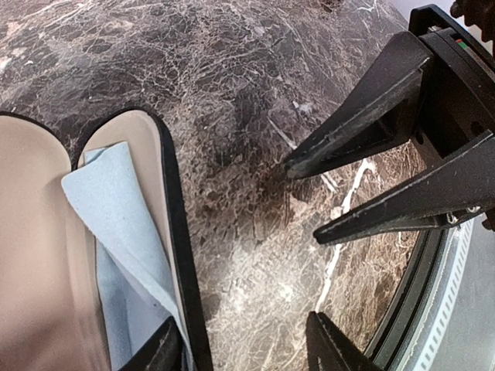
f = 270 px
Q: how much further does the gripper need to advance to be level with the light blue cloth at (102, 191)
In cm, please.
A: It's 2.7 centimeters.
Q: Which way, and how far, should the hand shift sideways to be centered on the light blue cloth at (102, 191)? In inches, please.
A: Should be 2.3 inches to the left.
